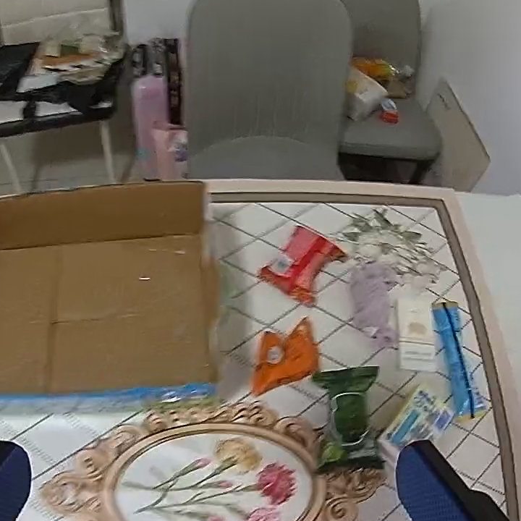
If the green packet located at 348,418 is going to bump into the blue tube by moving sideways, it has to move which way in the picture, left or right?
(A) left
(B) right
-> (B)
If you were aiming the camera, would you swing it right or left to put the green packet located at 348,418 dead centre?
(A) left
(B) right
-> (B)
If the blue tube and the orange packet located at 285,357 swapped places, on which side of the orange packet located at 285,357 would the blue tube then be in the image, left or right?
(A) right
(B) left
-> (B)
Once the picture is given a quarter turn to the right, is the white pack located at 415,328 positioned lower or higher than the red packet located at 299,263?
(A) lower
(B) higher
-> (A)
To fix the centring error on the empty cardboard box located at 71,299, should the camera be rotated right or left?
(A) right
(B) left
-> (B)
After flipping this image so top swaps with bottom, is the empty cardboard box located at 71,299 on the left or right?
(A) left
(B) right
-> (A)
